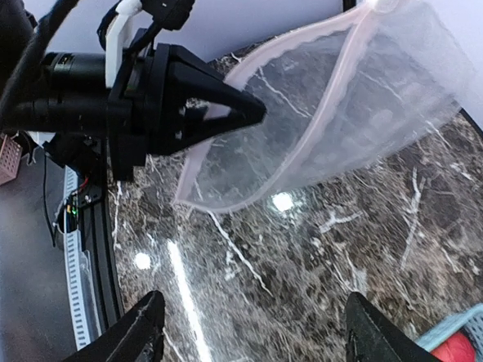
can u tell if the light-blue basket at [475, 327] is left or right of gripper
right

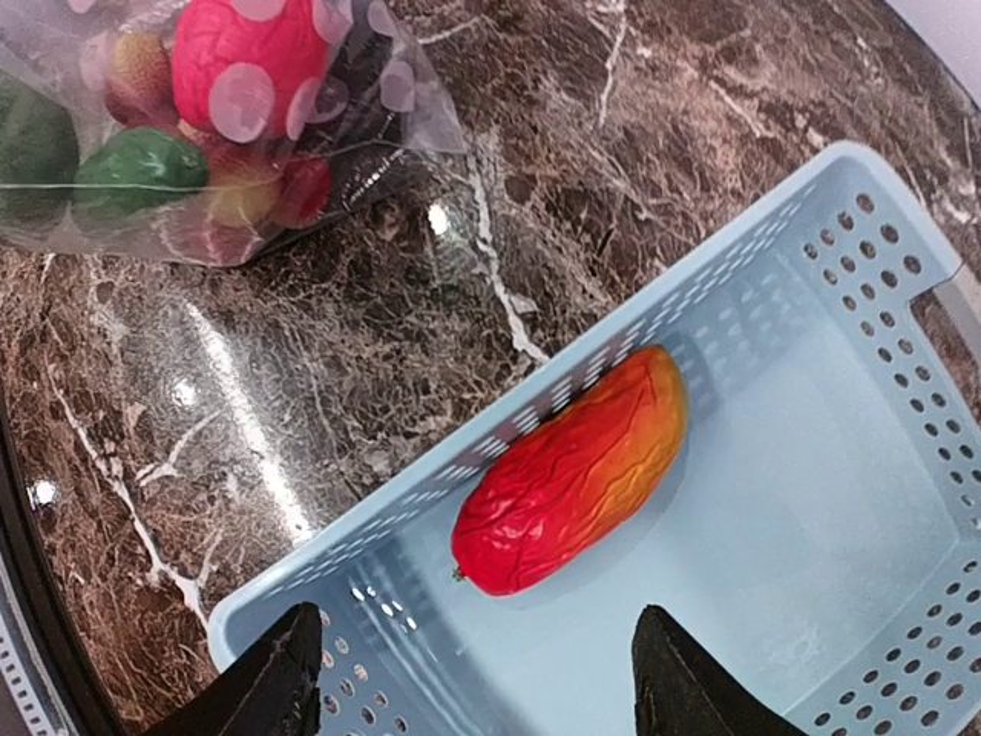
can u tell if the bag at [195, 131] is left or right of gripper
left

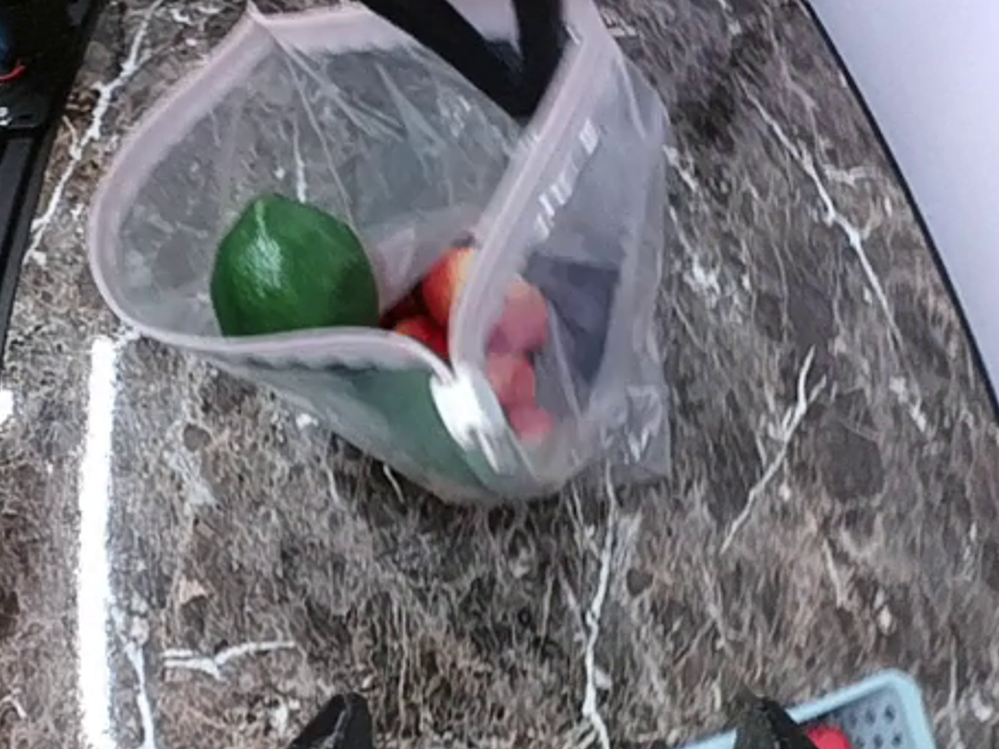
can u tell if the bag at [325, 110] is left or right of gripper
left

